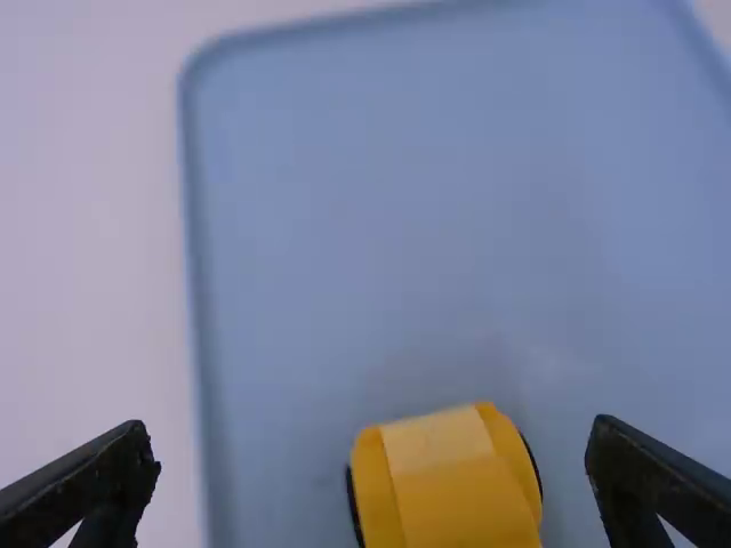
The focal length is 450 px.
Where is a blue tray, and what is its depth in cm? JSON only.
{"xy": [331, 217], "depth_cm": 20.5}
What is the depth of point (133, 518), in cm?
8.8
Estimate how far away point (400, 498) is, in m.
0.125
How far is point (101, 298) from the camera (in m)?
0.197
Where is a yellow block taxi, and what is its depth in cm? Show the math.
Pixel: (458, 485)
Opposite edges: (351, 475), (537, 475)
Size in the image = 537 - 351 = 186 px
Physical size ≈ 5.5 cm
Depth = focal length × physical size / size in the image = 450 × 5.5 / 186 = 13.3 cm
